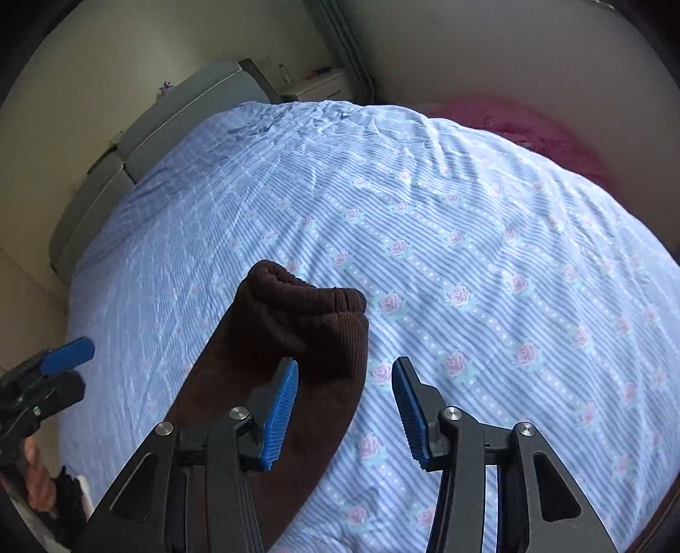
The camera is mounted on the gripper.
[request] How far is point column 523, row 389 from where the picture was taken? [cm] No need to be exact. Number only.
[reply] 17
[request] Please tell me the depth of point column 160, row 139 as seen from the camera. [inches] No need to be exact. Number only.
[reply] 40
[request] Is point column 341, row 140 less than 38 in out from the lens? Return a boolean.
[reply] True
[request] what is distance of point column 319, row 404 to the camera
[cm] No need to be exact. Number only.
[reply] 18
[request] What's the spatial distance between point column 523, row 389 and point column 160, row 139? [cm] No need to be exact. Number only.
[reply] 172
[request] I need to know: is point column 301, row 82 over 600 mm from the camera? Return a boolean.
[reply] True
